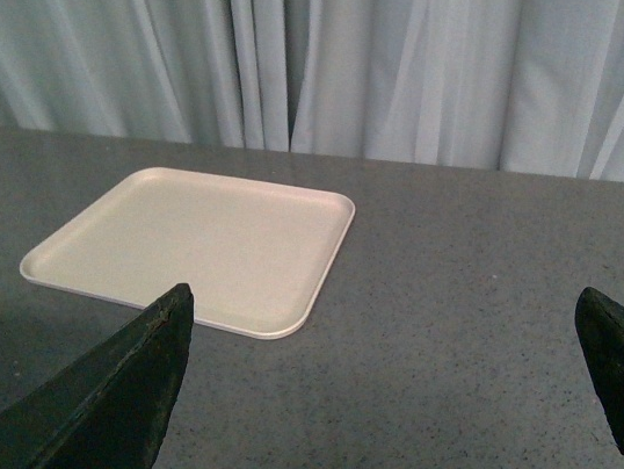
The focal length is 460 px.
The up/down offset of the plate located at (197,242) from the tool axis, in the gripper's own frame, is 228 mm down.
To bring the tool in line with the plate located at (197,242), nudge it left.
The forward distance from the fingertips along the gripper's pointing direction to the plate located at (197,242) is 337 mm.
